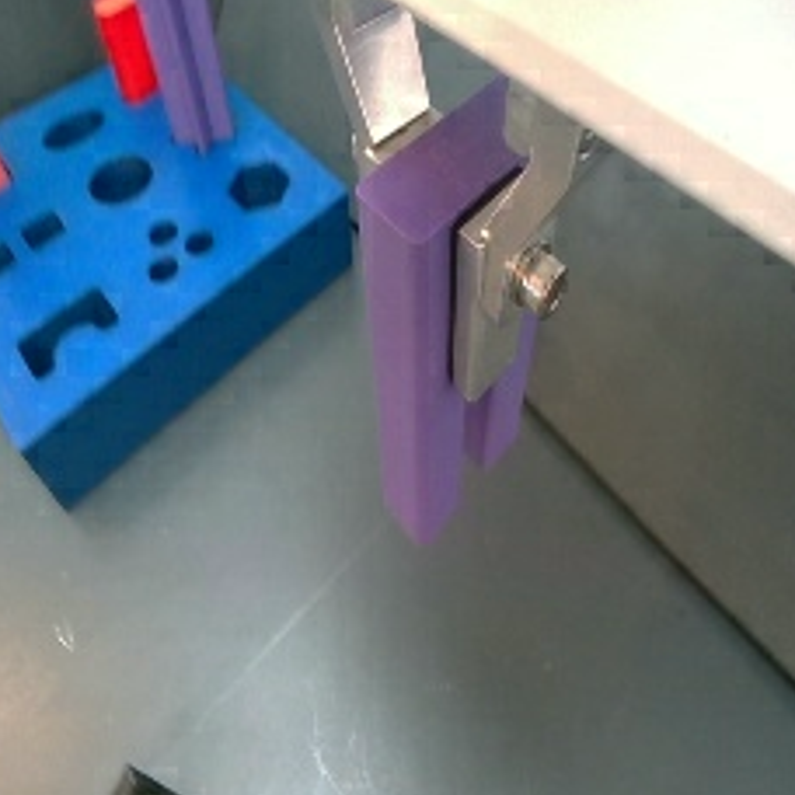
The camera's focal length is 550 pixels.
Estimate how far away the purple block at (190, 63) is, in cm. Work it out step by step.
Actual size ≈ 3.9 cm
Opposite edges: (158, 70), (216, 59)
Size in pixels = √((216 − 158)² + (70 − 59)²) = 59 px
Distance from the camera = focal length × actual size ÷ size in pixels = 550 × 3.9 ÷ 59 = 36.4 cm
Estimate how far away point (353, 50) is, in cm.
12.2
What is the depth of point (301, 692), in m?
0.278
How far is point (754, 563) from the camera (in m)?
0.285
